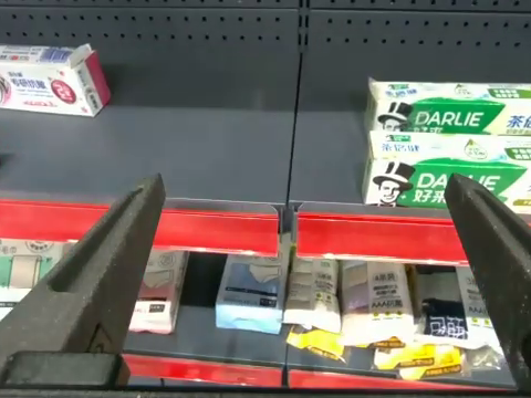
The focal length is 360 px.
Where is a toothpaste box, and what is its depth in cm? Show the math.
Location: (27, 77)
Edge pixels: (14, 108), (16, 45)
Apparent size = √((16 − 14)² + (108 − 45)²) = 63 px
Actual size ≈ 7.0 cm
Depth = focal length × actual size ÷ apparent size = 360 × 7.0 ÷ 63 = 40.0 cm
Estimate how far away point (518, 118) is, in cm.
32.9
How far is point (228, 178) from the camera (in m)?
0.344
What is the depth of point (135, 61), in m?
0.503
